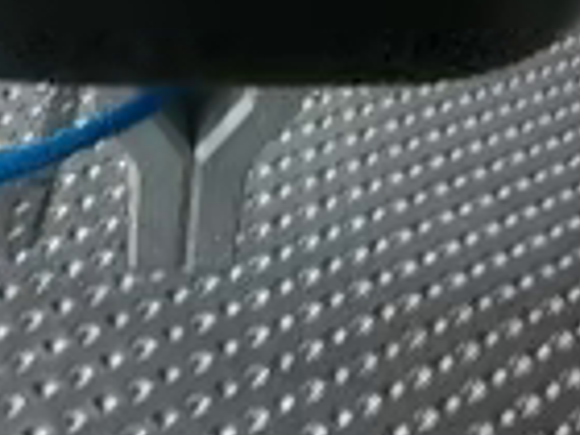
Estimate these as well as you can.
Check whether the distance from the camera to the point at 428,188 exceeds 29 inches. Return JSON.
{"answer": false}

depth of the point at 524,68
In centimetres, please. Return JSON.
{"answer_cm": 68.5}

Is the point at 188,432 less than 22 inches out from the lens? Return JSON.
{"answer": true}

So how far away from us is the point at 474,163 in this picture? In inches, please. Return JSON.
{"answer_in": 23.4}

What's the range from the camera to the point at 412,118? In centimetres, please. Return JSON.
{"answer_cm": 61.1}

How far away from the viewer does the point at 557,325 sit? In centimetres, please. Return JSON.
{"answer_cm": 51.8}

